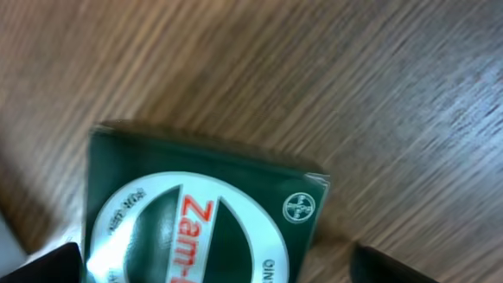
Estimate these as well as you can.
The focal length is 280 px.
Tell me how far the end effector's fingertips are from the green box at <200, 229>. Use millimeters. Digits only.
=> 27
